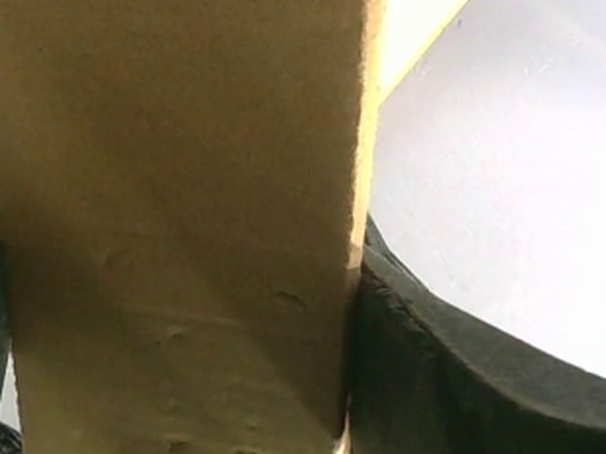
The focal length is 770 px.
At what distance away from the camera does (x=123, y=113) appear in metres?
0.114

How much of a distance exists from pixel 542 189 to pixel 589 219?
49mm

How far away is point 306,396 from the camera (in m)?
0.131

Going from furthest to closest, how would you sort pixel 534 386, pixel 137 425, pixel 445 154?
pixel 445 154
pixel 137 425
pixel 534 386

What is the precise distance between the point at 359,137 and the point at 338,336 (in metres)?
0.033

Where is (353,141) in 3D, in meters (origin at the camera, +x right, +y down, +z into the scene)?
(0.007, -0.013, 0.112)

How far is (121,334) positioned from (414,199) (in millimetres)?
653

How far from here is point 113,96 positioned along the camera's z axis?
0.113 meters

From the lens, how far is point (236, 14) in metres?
0.106

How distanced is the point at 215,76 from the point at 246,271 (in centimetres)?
3.2

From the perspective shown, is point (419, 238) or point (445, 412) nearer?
point (445, 412)

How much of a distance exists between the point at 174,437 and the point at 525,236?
667 millimetres

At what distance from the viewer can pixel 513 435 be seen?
73 mm

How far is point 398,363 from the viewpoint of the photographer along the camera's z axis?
10.7 centimetres

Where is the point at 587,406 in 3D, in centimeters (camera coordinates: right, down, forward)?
(2.4, 1.5, 7.1)

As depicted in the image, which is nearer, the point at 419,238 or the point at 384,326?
the point at 384,326

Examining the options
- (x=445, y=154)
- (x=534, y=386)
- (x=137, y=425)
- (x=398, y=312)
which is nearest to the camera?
(x=534, y=386)

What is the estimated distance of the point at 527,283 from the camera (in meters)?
0.770

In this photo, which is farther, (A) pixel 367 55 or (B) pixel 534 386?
(A) pixel 367 55

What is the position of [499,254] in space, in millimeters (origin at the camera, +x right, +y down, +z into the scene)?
(184, 24, 769)

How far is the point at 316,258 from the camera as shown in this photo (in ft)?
0.395

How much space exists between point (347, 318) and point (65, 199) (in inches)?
1.94

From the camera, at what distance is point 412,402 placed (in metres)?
0.102
